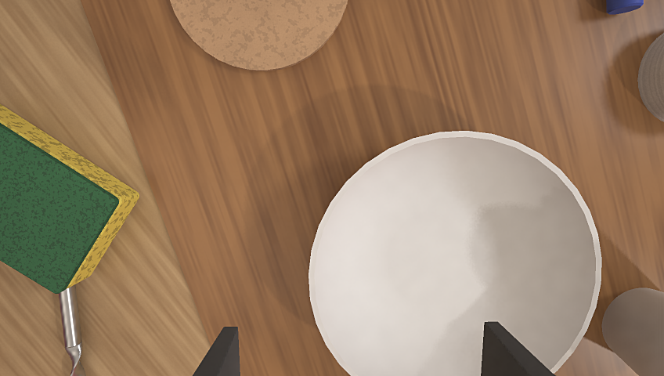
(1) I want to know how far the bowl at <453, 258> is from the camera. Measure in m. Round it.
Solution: about 0.23 m
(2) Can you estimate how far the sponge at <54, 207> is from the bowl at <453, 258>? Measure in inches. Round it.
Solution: about 9 in
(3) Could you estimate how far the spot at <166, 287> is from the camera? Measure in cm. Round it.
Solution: about 24 cm
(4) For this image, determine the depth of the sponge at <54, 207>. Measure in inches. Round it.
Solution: about 8 in
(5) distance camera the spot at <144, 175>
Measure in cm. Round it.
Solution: about 23 cm
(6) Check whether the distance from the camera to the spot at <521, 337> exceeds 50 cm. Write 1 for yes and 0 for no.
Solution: 0
